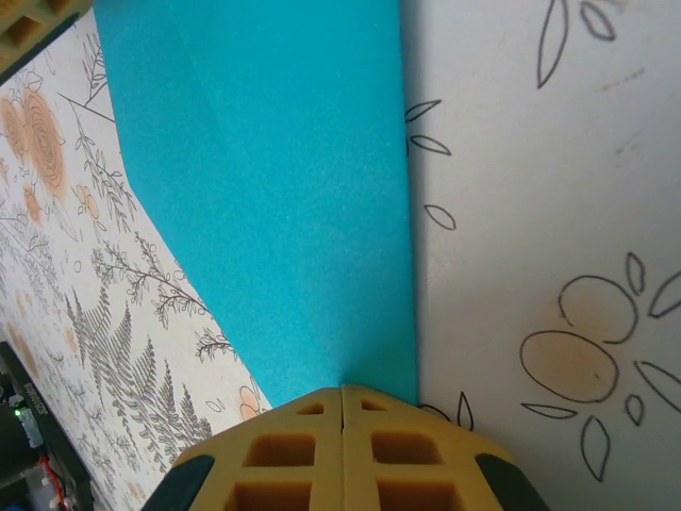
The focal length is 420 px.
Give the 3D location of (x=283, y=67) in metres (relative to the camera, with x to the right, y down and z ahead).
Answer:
(-0.011, -0.035, 0.078)

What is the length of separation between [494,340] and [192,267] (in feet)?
0.292

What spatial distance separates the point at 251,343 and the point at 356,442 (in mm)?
53

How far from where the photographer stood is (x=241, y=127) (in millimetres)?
91

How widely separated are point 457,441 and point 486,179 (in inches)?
1.65

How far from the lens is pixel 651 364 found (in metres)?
0.053

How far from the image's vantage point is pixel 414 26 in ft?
0.201

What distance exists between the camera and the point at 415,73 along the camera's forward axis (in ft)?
0.207

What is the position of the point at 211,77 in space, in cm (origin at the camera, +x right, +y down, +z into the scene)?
(-2.9, -4.0, 9.3)

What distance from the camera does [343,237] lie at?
8.0 cm

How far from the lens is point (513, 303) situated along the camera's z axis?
63mm

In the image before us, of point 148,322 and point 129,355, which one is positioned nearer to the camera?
point 148,322

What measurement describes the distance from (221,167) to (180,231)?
32 mm

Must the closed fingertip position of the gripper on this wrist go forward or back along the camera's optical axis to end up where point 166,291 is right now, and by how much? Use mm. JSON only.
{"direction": "forward", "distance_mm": 48}

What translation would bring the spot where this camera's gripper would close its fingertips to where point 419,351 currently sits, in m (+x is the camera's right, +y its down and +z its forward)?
(0.014, -0.016, -0.016)

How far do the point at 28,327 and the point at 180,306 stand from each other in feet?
0.905

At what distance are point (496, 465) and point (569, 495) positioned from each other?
0.051 feet

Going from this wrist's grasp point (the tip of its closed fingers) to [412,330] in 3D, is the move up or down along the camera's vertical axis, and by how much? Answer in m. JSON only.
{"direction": "up", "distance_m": 0.020}

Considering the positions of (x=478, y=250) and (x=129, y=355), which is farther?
(x=129, y=355)

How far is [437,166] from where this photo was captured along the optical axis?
6.5 centimetres

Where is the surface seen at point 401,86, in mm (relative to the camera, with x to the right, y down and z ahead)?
(9, -26, 64)

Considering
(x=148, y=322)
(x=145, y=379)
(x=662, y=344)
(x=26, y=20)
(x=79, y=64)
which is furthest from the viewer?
(x=145, y=379)

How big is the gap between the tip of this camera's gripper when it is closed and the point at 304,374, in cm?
1.3

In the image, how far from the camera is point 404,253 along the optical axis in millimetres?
72

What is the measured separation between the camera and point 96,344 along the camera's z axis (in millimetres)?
215

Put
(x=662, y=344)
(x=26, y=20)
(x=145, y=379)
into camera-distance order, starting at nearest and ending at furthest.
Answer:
1. (x=662, y=344)
2. (x=26, y=20)
3. (x=145, y=379)

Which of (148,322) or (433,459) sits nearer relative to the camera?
(433,459)
